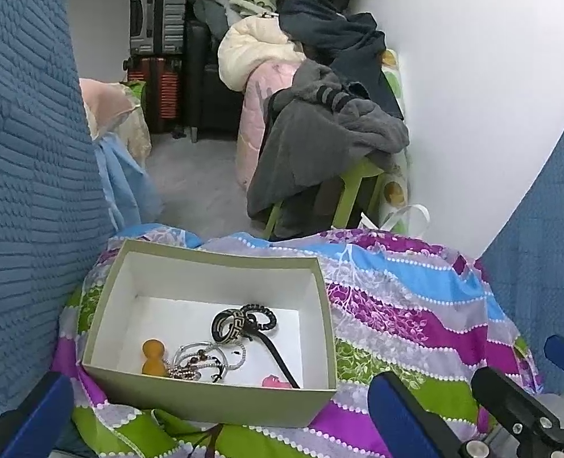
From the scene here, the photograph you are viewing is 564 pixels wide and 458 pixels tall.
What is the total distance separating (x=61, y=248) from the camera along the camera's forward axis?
0.332 metres

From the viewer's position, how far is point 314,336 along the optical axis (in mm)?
399

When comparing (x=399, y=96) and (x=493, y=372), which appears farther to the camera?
(x=399, y=96)

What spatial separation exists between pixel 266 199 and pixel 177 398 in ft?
2.888

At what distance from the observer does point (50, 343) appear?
293mm

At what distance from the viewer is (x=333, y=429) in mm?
365

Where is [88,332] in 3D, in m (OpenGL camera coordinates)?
(-0.189, -0.100, -0.297)

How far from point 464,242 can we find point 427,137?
356 mm

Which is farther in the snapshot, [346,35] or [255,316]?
[346,35]

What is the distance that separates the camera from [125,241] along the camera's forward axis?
0.394 meters

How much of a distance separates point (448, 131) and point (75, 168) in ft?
3.060

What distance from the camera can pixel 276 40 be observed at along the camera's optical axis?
45.82 inches

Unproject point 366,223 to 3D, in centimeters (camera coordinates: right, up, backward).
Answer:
(23.6, 1.9, -95.9)

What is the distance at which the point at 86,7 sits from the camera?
159.6 centimetres

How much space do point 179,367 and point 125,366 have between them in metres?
0.069

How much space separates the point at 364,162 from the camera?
35.91 inches

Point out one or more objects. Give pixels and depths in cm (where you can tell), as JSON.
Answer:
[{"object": "black patterned bangle", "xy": [231, 329]}, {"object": "box", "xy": [207, 402], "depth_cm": 30.3}, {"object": "black strap", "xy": [281, 362], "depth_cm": 39.1}]
